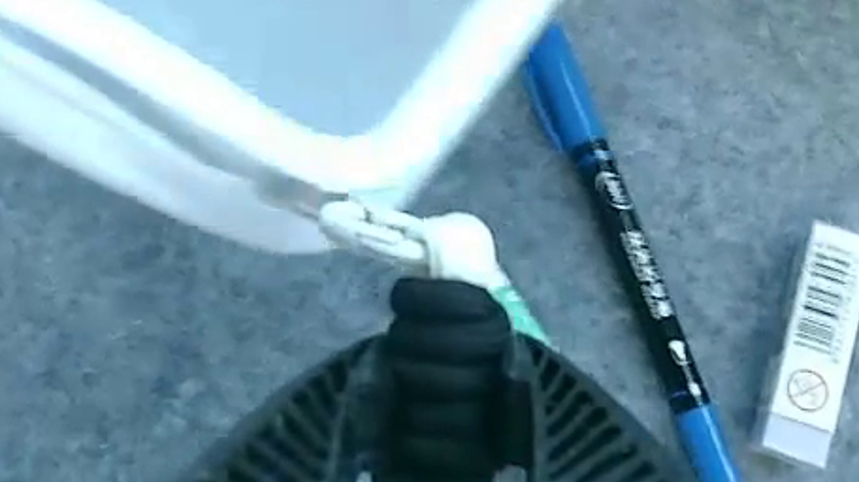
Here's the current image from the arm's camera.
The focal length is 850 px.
The small white eraser width? Answer in inches.

approx. 0.7 inches

The blue pen — depth? Answer in inches.

approx. 8.7 inches

Length of the small white eraser (longest side)? Answer in inches.

approx. 2.4 inches

Estimate depth: the small white eraser. Answer in inches.

approx. 8.4 inches

